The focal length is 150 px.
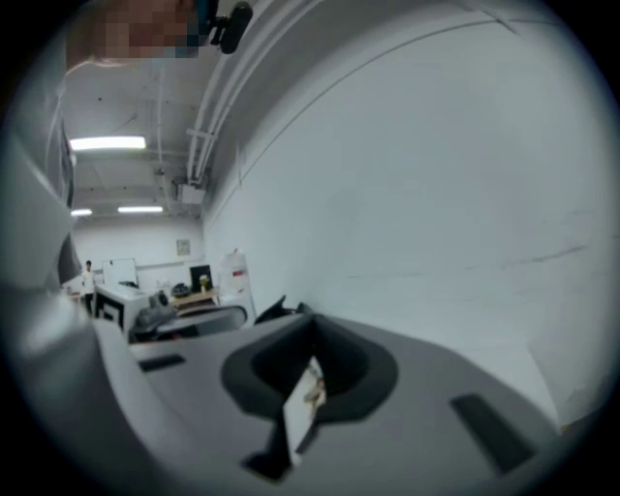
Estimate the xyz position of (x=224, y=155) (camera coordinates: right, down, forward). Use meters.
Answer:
(-1.760, -1.722, 2.339)

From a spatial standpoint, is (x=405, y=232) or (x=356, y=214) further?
(x=356, y=214)

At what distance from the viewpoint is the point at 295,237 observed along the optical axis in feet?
3.04

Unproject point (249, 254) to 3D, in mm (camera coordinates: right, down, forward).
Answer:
(-693, 123, 1486)

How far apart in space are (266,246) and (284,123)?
1.04 m

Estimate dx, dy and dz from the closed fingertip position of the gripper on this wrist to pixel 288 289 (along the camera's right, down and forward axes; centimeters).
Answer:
(-17.9, 28.5, 91.5)

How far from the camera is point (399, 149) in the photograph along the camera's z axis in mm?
472

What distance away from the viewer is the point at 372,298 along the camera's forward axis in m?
0.59

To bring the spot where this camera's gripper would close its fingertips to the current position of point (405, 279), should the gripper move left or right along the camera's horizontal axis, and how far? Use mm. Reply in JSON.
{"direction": "right", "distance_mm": 361}

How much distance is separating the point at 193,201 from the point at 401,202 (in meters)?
4.27

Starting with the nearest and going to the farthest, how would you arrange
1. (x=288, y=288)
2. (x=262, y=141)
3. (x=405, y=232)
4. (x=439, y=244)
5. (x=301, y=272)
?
(x=439, y=244)
(x=405, y=232)
(x=301, y=272)
(x=288, y=288)
(x=262, y=141)

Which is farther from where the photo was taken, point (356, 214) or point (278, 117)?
point (278, 117)

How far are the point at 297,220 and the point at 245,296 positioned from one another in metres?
1.14

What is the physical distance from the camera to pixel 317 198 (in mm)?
787

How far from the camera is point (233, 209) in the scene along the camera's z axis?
182.2 centimetres

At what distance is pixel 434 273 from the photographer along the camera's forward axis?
1.390ft

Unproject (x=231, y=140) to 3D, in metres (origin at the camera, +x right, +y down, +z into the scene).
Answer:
(-1.491, -1.842, 2.094)

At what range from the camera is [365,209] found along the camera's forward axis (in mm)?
599

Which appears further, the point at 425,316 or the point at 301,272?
the point at 301,272

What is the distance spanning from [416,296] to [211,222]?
4.08 m

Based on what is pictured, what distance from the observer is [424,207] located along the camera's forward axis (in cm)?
44.0

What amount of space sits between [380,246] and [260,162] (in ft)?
4.31

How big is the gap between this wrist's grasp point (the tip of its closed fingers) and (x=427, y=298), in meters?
0.56

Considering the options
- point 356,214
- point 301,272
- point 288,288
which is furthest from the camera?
point 288,288

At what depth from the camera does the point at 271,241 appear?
1.14 m

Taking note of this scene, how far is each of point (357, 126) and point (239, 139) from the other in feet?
6.55

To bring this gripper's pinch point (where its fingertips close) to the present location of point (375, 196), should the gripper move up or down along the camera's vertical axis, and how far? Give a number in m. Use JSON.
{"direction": "up", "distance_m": 0.248}
